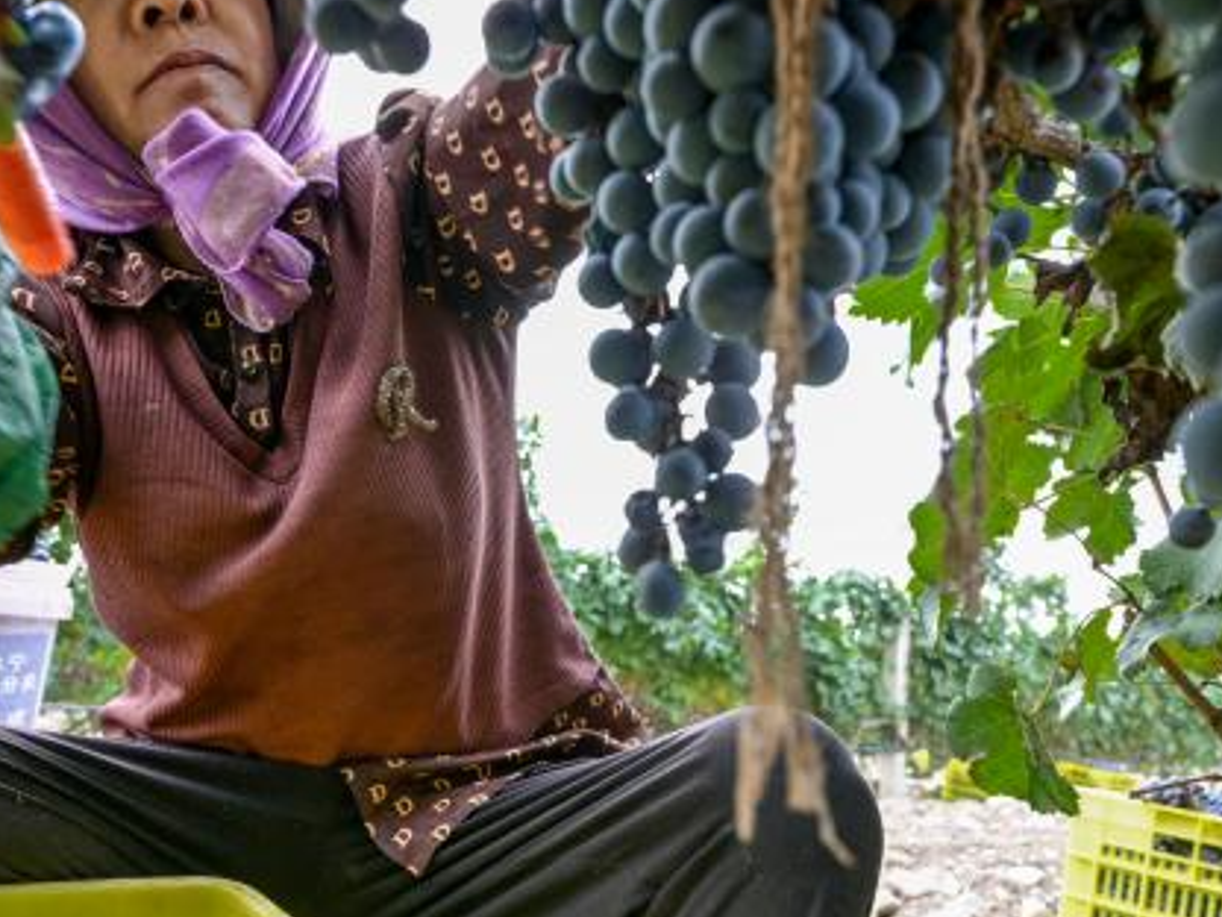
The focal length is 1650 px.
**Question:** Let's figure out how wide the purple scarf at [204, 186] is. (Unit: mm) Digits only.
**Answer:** 191

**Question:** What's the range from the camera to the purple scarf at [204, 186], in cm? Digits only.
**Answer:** 98.5

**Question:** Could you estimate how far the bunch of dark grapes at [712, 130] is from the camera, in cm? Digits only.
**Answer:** 42.1

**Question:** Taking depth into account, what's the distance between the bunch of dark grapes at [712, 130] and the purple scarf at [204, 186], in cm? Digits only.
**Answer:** 63.9

